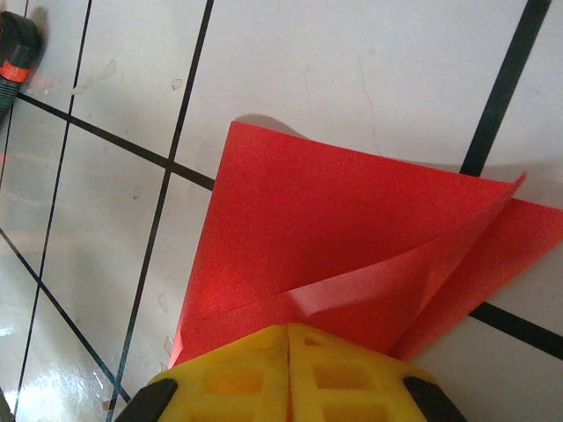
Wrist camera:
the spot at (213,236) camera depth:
0.115 meters.
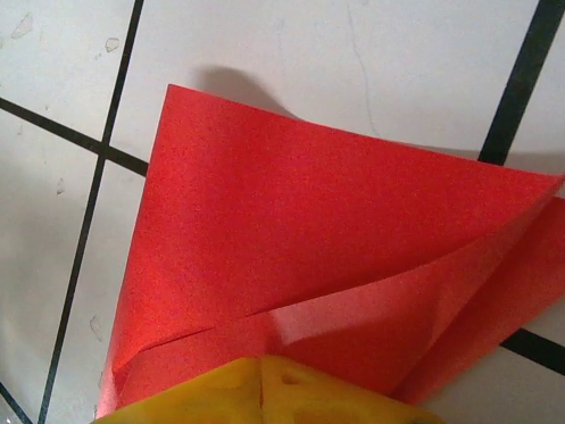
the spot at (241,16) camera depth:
0.102 meters.
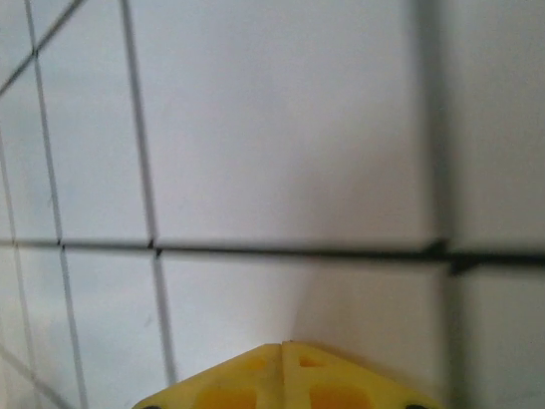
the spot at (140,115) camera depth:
0.133 meters.
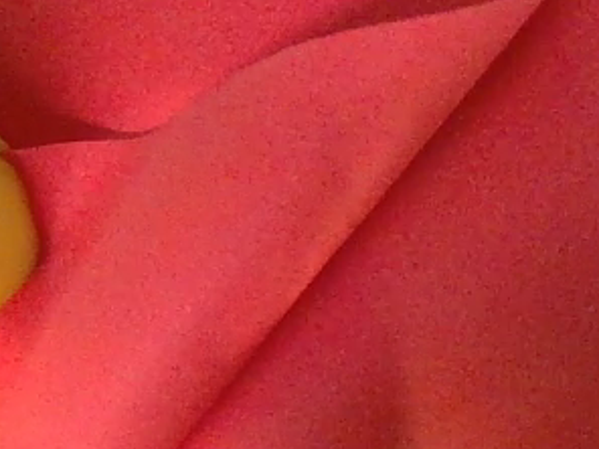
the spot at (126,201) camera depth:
0.092 meters.
